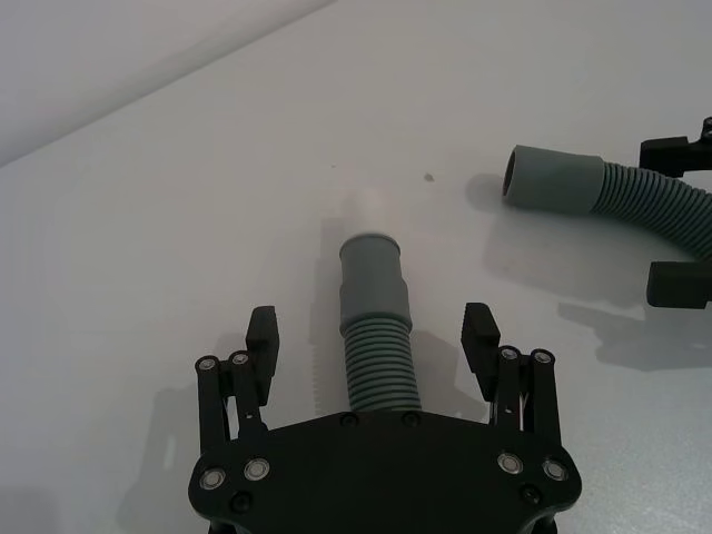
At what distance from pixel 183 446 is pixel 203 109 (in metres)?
0.148

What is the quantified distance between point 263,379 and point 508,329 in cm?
8.7

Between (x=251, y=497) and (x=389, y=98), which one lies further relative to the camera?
(x=389, y=98)

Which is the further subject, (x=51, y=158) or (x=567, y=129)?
(x=567, y=129)

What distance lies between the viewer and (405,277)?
0.532 feet

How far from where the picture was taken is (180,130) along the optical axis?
189 millimetres

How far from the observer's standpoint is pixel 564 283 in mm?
173

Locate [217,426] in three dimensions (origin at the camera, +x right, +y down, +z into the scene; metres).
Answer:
(-0.034, 0.039, 0.108)

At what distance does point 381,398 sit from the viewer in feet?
0.426

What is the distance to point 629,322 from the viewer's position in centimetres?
16.7

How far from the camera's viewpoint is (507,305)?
163 millimetres

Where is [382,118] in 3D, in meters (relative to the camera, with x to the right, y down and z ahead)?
(0.014, -0.075, 0.218)

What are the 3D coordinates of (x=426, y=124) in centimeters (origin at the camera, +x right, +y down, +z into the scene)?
(3.6, -7.3, 22.1)

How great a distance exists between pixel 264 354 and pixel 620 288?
0.142 meters

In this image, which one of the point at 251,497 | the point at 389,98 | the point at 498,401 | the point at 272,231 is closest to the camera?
the point at 251,497

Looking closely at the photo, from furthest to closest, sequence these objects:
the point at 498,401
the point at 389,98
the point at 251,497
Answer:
the point at 389,98 → the point at 498,401 → the point at 251,497

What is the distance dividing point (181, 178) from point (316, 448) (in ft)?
0.408

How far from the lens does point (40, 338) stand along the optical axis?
129 mm

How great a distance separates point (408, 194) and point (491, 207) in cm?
3.7

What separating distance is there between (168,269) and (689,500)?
17.9cm

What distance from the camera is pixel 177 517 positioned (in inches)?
4.24

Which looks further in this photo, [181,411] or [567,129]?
[567,129]

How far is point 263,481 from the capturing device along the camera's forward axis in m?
0.087
